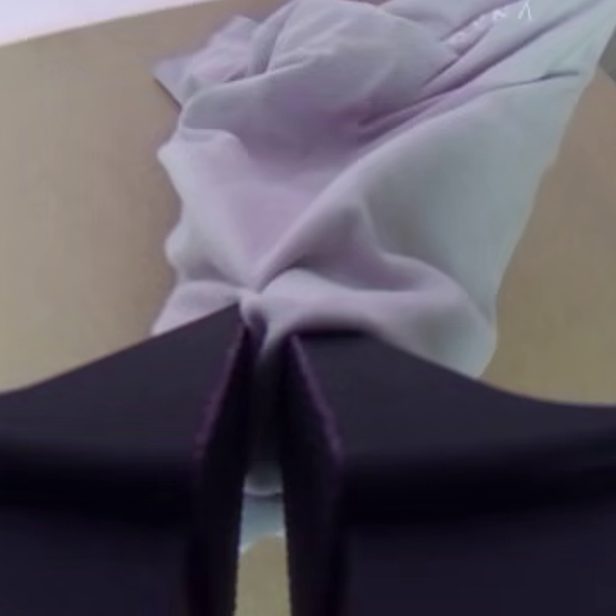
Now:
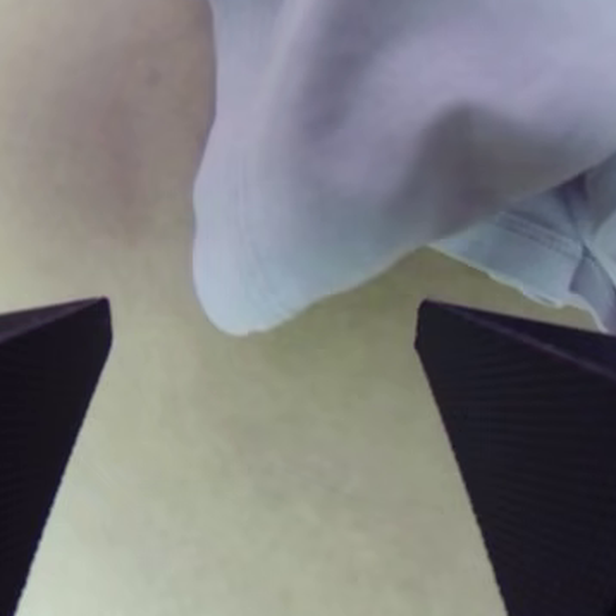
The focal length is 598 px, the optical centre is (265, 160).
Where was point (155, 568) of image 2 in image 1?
out of view
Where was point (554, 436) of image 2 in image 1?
on the gripper
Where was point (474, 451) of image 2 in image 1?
on the gripper
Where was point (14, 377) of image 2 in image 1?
on the gripper
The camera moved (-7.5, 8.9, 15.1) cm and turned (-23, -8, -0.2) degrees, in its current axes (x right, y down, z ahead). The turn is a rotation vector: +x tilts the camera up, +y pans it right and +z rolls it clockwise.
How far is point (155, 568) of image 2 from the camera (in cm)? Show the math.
In image 1: out of view, so can't triangulate
Depth by eye ≈ 12.6 cm
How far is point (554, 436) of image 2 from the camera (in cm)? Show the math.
In image 1: it moves with the camera, so can't triangulate
Depth by eye ≈ 6.5 cm
